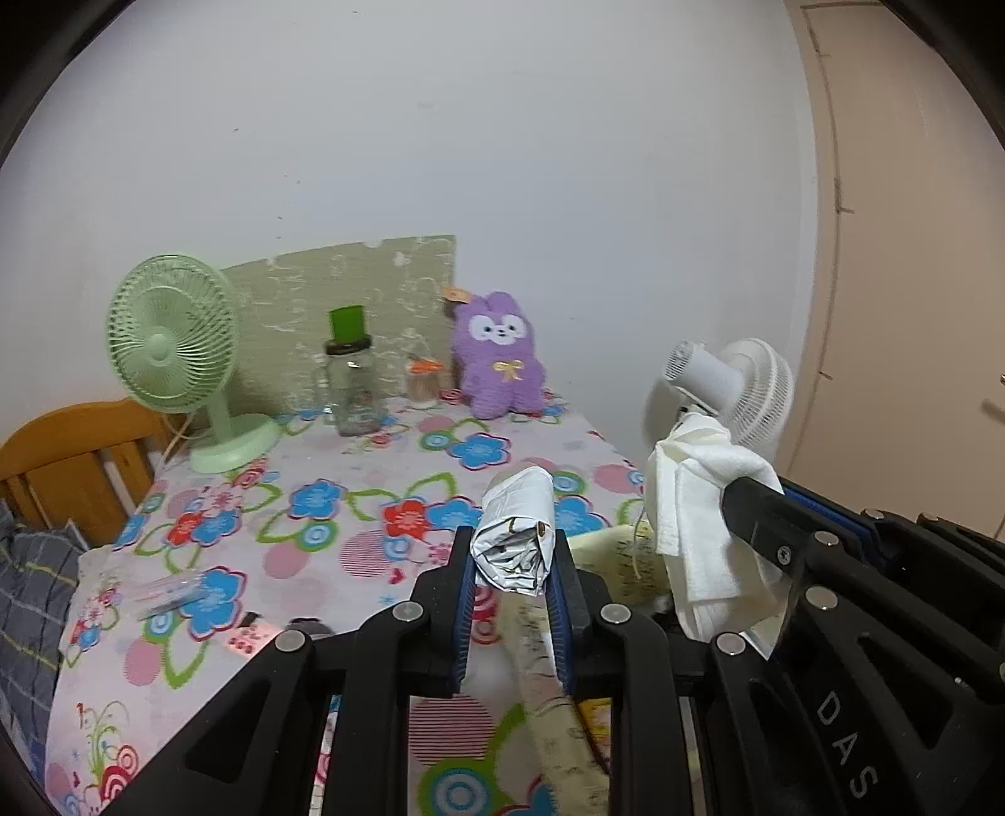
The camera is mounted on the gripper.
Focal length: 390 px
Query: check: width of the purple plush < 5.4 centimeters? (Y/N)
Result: N
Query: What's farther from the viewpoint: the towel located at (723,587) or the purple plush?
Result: the purple plush
